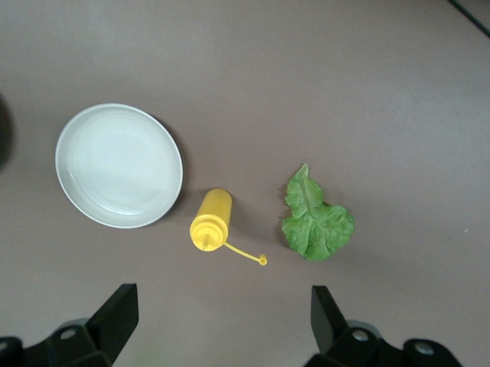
Question: Judging by the image, how wide do you think the cream-white plate near (118,160) is? Answer in cm.
Answer: About 20.0 cm across.

Question: need distance the yellow squeeze bottle near (210,225) to the leaf near (318,228)
Answer in cm.
Answer: Somewhere around 21.7 cm.

Question: Tell me the distance from the viewpoint to the yellow squeeze bottle near (210,225). Answer in cm.
Answer: About 35.7 cm.

